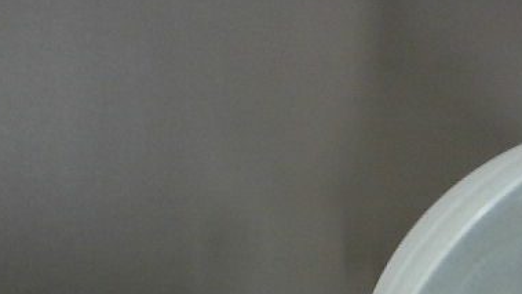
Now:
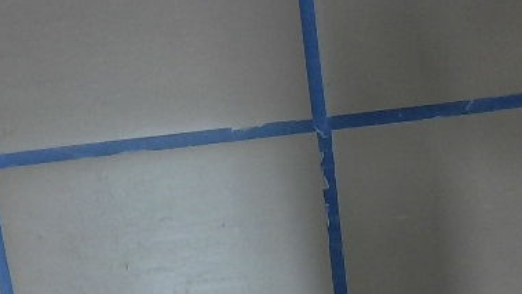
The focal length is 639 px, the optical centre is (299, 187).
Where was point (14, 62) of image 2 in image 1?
out of view
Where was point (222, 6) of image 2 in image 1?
out of view
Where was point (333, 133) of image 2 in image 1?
out of view
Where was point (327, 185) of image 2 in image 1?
out of view
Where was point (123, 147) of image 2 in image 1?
out of view
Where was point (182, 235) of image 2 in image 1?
out of view
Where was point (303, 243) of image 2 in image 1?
out of view
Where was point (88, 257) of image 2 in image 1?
out of view
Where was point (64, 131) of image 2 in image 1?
out of view
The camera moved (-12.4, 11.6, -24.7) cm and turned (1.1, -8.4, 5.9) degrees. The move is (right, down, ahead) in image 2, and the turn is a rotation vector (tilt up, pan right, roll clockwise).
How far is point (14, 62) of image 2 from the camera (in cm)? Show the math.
Same point in image 1: out of view, so can't triangulate
Depth: about 43.4 cm
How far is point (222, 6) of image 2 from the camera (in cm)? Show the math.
Same point in image 1: out of view, so can't triangulate
Depth: about 43.2 cm
